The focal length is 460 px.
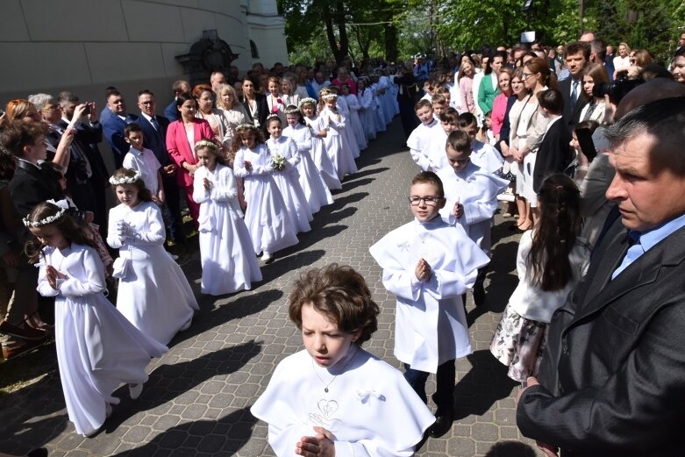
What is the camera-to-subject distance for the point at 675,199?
1549 millimetres

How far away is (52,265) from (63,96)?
162 inches

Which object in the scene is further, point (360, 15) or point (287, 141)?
point (360, 15)

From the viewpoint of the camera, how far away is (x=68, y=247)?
3.85 m

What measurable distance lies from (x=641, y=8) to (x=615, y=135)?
12367mm

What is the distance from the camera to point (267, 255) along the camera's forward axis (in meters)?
7.08

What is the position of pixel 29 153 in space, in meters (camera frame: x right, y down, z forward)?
(-3.25, -0.77, 4.83)

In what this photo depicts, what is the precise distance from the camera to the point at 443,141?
6.29 m

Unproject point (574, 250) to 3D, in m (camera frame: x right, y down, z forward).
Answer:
(1.57, 0.15, 3.13)

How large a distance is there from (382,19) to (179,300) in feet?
141

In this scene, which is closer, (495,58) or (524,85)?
(524,85)

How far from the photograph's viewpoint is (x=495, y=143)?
26.9 ft

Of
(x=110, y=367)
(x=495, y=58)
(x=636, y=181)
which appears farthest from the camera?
(x=495, y=58)

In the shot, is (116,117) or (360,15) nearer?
(116,117)

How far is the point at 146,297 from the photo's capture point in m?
4.82

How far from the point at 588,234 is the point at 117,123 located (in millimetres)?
6702

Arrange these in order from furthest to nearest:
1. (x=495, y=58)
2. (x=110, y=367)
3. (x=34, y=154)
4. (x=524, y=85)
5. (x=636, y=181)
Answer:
(x=495, y=58) → (x=524, y=85) → (x=34, y=154) → (x=110, y=367) → (x=636, y=181)

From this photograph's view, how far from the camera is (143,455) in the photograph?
3539 millimetres

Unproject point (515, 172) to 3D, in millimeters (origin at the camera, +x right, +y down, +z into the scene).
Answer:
(2487, -808, 6691)

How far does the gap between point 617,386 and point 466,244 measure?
184 centimetres

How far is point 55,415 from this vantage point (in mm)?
4160

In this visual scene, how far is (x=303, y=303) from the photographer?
2.19m

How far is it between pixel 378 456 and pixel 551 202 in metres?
2.00
